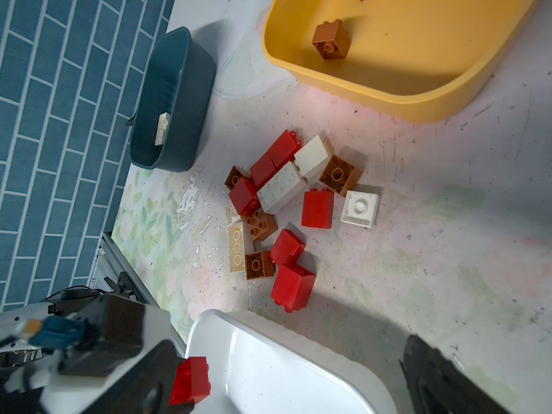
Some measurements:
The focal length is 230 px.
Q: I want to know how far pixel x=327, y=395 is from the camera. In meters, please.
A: 0.238m
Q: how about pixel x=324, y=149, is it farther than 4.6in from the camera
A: yes
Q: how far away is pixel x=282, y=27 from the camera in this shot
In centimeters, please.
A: 29.7cm
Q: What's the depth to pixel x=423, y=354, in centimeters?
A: 7.7cm
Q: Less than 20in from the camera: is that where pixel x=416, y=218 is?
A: yes
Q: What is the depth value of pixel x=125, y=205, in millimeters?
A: 644mm
